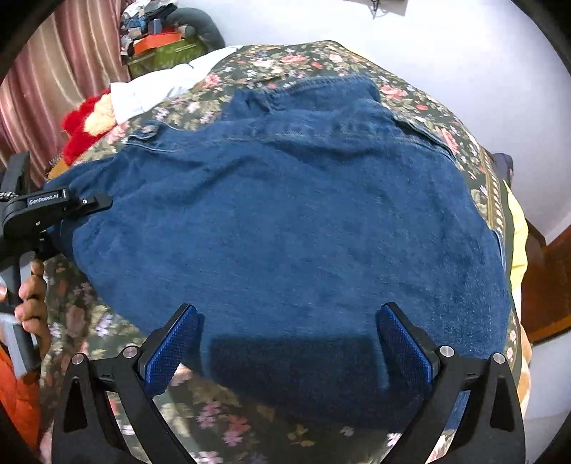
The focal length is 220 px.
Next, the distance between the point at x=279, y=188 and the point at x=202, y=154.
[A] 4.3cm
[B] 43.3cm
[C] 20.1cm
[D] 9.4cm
[D]
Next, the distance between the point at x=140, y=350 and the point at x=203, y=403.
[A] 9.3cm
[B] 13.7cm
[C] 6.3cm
[A]
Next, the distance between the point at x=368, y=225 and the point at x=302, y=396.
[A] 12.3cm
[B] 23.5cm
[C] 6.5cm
[A]
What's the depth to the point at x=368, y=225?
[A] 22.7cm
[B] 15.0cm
[B]
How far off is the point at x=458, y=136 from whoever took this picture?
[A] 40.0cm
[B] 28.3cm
[B]
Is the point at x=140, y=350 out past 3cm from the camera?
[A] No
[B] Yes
[B]
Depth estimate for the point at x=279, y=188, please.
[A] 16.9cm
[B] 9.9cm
[A]
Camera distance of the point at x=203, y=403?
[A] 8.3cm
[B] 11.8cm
[B]
